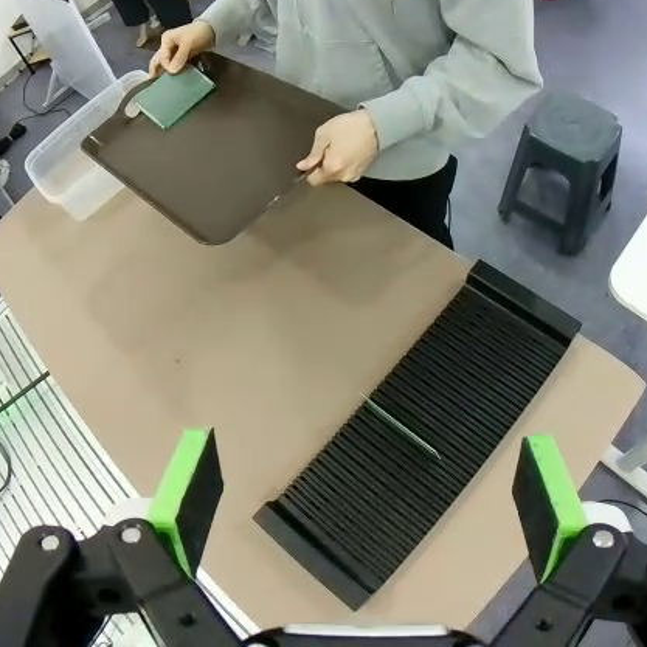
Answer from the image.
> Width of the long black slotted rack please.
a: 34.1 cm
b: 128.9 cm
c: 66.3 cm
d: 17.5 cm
d
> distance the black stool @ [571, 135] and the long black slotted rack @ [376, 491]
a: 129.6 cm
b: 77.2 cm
a
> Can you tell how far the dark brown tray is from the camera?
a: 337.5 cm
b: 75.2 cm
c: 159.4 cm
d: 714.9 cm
b
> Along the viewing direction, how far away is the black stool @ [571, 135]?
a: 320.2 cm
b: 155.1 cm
b
